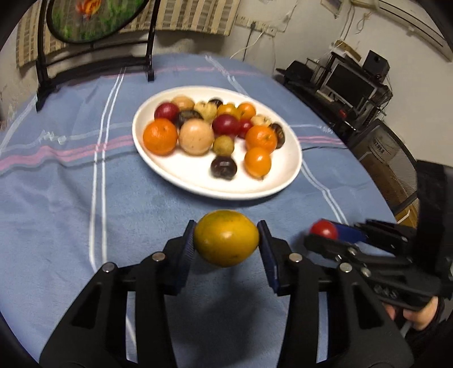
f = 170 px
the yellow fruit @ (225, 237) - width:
37 mm
